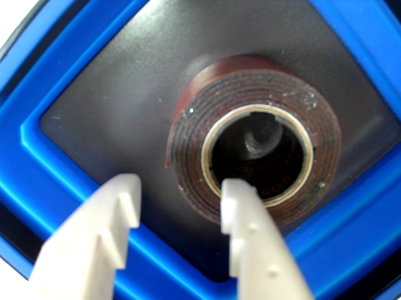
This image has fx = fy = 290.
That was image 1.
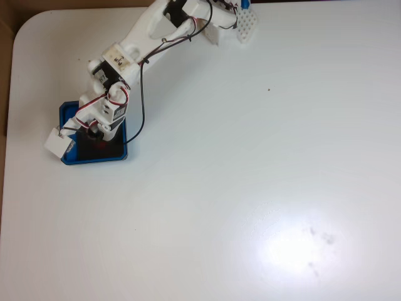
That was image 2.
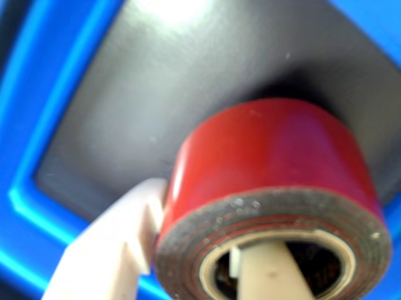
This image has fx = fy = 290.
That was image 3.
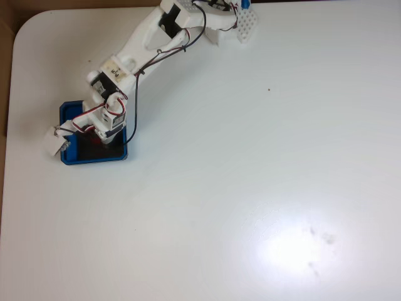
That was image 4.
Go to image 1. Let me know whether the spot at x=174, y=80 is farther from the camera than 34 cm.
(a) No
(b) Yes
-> (a) No
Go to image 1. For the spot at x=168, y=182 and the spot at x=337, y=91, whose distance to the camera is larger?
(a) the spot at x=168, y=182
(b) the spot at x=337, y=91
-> (a) the spot at x=168, y=182
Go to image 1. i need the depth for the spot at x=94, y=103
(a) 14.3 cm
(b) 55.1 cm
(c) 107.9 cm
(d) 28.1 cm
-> (a) 14.3 cm
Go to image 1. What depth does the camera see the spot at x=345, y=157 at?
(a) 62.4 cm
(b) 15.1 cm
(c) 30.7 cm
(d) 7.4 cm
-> (b) 15.1 cm
